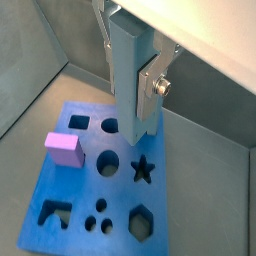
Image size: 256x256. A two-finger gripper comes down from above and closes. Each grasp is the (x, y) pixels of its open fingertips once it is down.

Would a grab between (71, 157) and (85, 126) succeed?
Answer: No

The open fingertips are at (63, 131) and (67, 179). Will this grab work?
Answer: Yes

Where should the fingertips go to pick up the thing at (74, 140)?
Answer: [[61, 175], [74, 134]]

